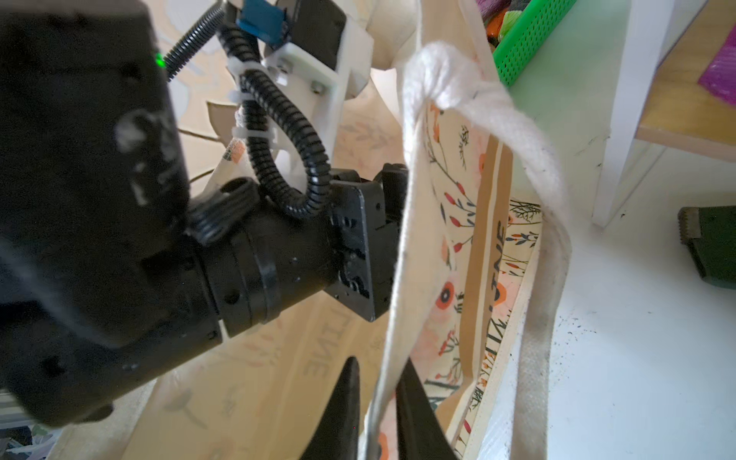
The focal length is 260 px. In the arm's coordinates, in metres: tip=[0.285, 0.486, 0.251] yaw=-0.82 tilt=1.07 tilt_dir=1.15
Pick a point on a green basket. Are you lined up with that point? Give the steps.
Green basket: pixel (542, 15)
Spot straight below the gripper: (426, 368)
Gap right in the picture ≈ 0.128 m
Gap up in the picture ≈ 0.344 m
Picture right, in the arm's axes = (cos(yaw), sin(yaw)) = (cos(-0.82), sin(-0.82)) = (0.682, -0.731)
Picture up, in the arm's axes = (-sin(yaw), cos(yaw)) = (0.731, 0.682)
Move = gap right × picture right + gap up × picture up = 0.128 × (0.682, -0.731) + 0.344 × (0.731, 0.682) = (0.339, 0.141) m
Goal = tip + move = (0.285, 0.486) + (0.339, 0.141) = (0.624, 0.627) m
Distance to move = √(0.339² + 0.141²) = 0.367 m
Lined up (within 0.02 m)? 0.367 ≥ 0.02, so no
